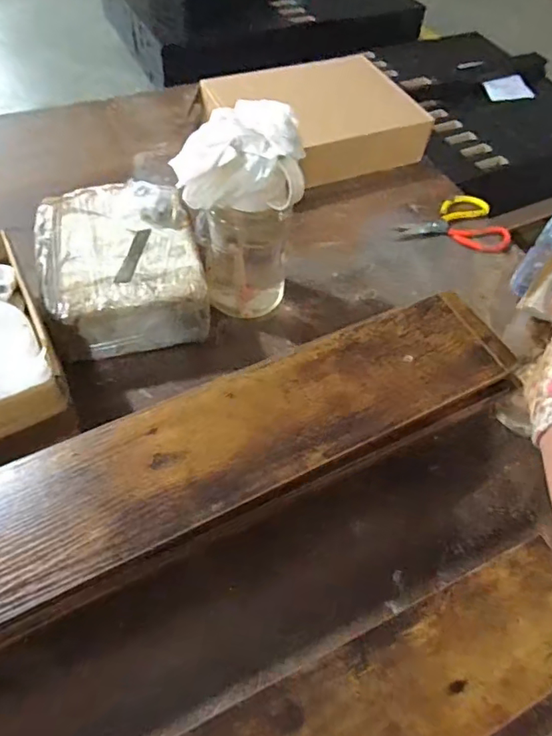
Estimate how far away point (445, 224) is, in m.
0.87
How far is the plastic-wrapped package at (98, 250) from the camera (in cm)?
68.6
